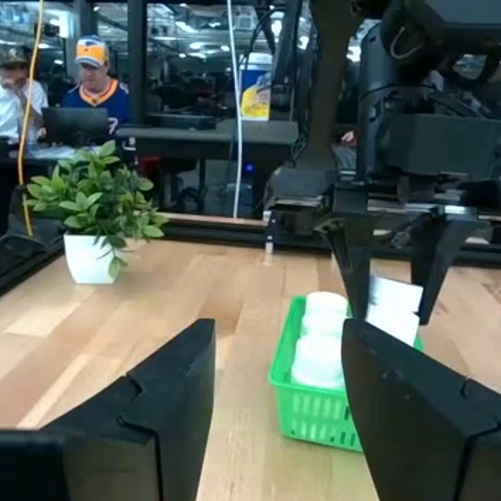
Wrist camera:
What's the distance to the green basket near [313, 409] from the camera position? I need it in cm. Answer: Close to 32.5 centimeters.
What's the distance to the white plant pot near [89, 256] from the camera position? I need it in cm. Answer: Close to 57.9 centimeters.
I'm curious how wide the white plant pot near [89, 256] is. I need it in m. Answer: 0.059 meters, roughly.
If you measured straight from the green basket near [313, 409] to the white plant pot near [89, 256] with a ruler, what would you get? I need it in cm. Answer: ~36.3 centimeters
